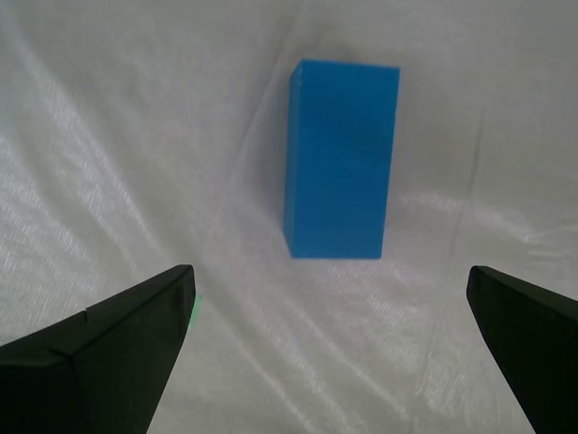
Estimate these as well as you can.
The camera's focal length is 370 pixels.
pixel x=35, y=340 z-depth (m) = 0.062
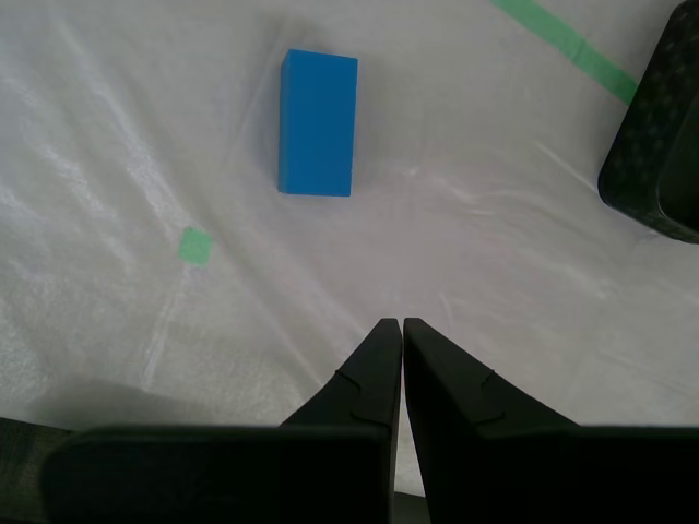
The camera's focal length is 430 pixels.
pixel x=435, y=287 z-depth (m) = 0.328
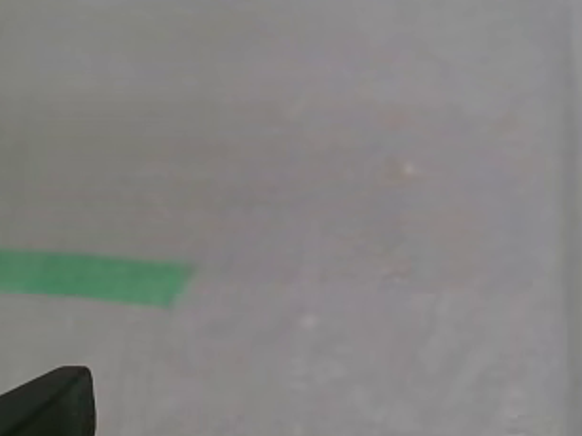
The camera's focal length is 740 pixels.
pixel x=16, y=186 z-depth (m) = 0.327
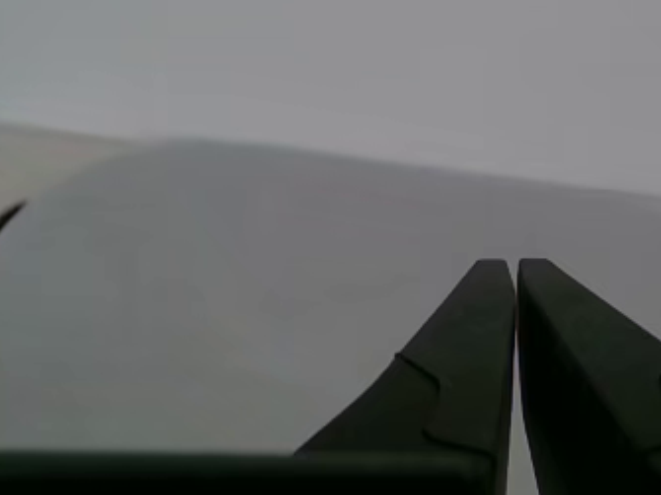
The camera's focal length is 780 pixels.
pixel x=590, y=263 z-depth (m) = 0.524
